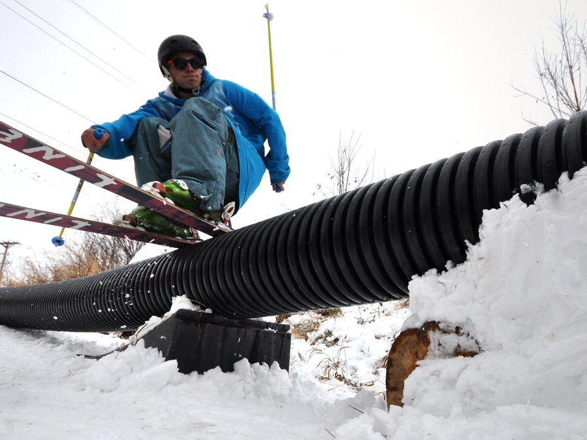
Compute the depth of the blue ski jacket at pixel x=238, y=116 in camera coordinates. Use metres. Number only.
2.03

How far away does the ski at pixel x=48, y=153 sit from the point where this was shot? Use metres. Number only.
1.51

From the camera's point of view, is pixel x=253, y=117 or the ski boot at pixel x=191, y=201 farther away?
pixel x=253, y=117

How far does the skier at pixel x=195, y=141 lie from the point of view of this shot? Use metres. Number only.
1.76

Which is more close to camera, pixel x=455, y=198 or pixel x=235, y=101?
pixel x=455, y=198

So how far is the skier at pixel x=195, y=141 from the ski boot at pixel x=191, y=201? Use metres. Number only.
0.22

